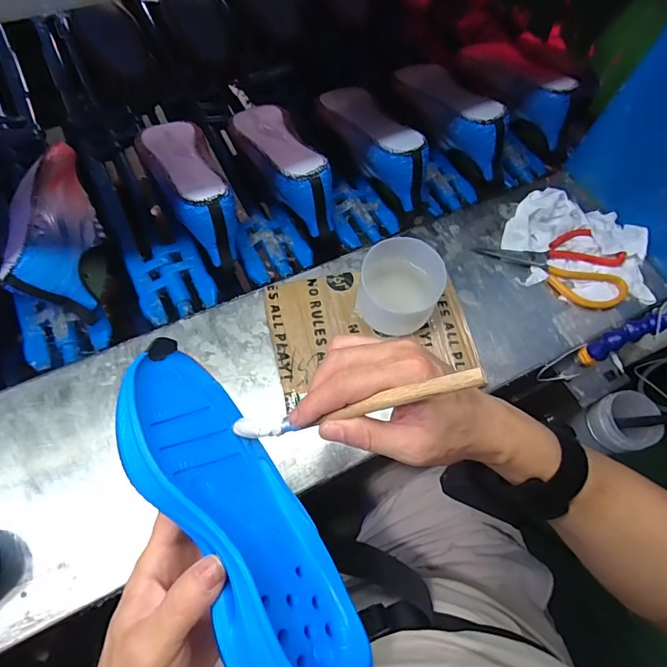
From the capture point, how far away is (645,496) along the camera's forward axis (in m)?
0.30

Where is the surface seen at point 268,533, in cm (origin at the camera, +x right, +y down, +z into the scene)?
(-4.2, 13.0, 27.8)

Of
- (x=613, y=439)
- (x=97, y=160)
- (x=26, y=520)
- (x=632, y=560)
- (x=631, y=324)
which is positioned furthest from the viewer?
(x=97, y=160)

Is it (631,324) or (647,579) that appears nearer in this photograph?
(647,579)

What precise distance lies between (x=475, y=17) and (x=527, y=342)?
0.74 metres

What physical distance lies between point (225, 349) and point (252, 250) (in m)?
0.17

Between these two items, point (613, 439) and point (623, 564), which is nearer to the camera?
point (623, 564)

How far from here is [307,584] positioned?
0.27m

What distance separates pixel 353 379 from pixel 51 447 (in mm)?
361

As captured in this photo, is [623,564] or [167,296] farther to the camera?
[167,296]

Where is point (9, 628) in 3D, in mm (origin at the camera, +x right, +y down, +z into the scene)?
(-288, 261, 381)

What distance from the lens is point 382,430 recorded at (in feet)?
0.89

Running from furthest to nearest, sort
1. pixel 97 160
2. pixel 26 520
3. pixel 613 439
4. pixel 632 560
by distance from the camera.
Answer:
pixel 97 160
pixel 613 439
pixel 26 520
pixel 632 560

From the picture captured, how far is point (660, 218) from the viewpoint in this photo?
22.80 inches

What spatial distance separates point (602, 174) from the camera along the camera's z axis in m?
0.63

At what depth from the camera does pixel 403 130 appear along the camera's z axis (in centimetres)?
59.9

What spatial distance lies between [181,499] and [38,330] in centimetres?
41.1

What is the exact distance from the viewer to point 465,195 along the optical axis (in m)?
0.69

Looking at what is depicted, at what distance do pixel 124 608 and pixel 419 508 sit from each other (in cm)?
39.6

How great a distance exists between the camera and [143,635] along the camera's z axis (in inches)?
9.17

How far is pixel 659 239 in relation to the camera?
0.59 m

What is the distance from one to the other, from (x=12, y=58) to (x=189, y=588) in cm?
94.2

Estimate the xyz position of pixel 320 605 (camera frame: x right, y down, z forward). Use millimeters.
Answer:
(-8, 171, 269)
